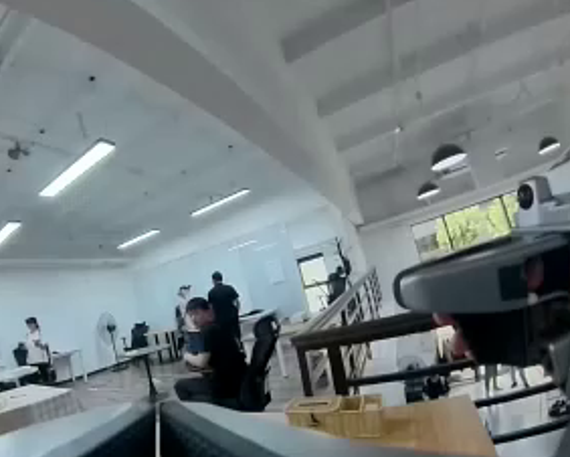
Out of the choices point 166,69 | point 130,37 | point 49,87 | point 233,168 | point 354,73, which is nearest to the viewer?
point 130,37

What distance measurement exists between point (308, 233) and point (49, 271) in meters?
6.031

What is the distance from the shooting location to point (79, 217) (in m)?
5.726

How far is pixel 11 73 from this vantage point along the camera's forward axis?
199.0cm

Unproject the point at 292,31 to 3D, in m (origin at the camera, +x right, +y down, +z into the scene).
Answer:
(0.244, -2.449, 3.671)

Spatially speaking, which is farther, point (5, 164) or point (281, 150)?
point (5, 164)

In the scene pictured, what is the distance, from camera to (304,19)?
11.679 feet

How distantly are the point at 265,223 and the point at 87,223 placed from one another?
421.6 centimetres

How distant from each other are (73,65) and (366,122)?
210.49 inches

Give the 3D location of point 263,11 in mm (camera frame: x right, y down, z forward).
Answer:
(-60, -2446, 3189)

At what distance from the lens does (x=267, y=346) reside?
253.6 centimetres

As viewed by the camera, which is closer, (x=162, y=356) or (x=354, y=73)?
(x=354, y=73)

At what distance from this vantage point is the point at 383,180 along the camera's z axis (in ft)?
26.342

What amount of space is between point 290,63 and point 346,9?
3.259 feet

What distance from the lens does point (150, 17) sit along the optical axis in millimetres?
877

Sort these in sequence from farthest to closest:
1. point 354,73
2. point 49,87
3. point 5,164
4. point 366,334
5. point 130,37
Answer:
point 354,73, point 5,164, point 49,87, point 366,334, point 130,37

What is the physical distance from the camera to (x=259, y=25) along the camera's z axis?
11.014ft

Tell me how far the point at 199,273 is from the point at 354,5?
19.184ft

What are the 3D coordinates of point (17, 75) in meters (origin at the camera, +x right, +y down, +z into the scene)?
(-2.463, -1.649, 2.058)

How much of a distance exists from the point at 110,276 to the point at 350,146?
6465 mm

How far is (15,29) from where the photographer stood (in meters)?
1.580

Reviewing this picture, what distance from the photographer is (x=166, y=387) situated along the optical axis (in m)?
4.421
